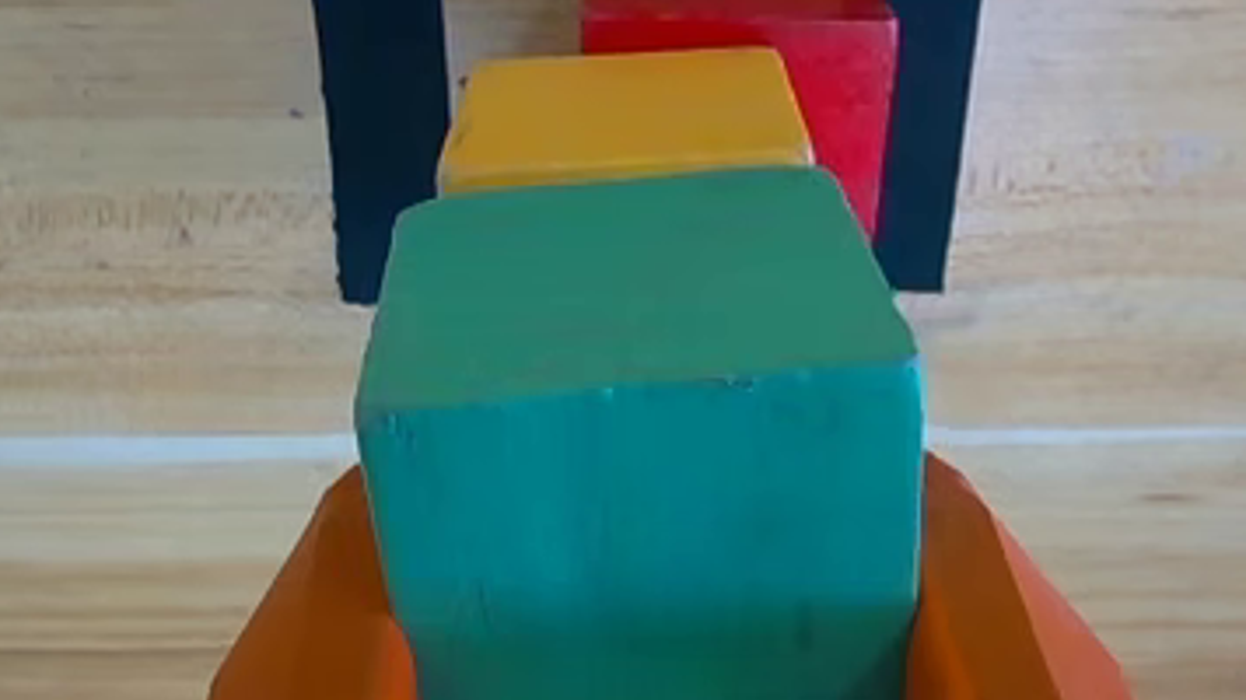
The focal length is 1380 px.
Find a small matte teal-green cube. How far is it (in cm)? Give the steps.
Location: (645, 477)
Edge pixels: (371, 509), (922, 461)
Size in pixels = sqrt((922 - 371)^2 + (509 - 461)^2) = 553 px
Physical size: about 4.2 cm
Depth = focal length * physical size / size in pixels = 1380 * 4.2 / 553 = 10.5 cm
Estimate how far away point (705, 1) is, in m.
0.178
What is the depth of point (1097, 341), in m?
0.236
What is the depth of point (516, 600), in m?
0.110
